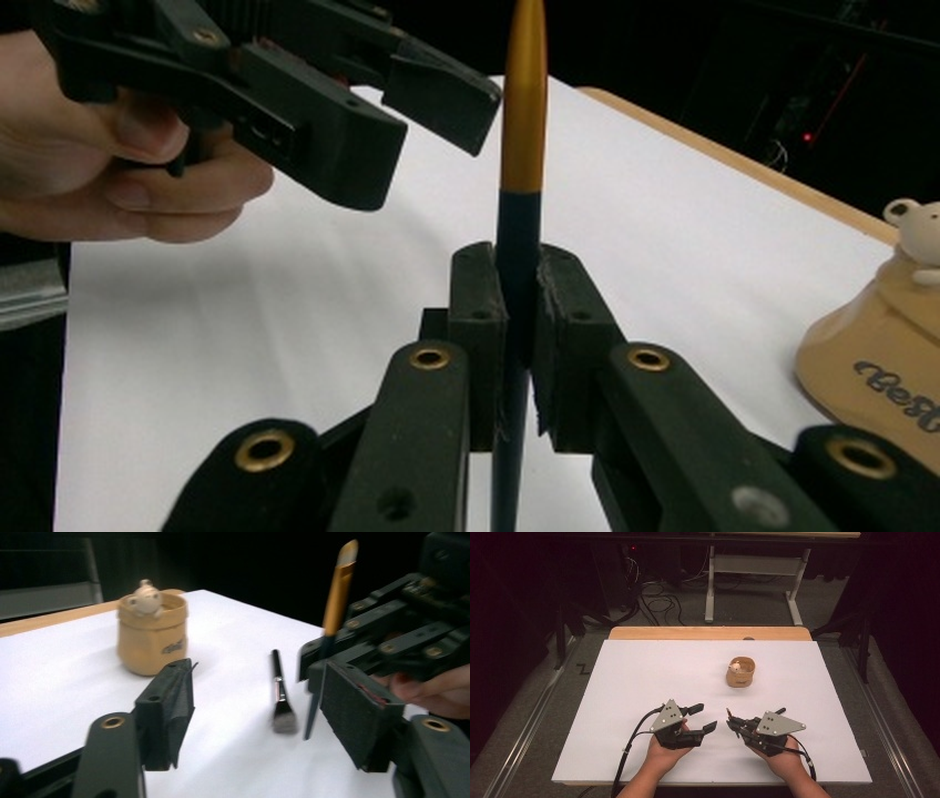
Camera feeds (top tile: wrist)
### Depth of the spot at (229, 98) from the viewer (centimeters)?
around 10.3 centimeters

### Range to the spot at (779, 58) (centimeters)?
around 134.0 centimeters

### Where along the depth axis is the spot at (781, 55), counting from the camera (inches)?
around 52.5 inches

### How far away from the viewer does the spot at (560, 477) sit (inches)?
around 7.1 inches

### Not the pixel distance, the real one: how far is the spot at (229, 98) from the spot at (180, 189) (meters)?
around 0.084 meters

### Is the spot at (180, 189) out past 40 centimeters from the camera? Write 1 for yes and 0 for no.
0

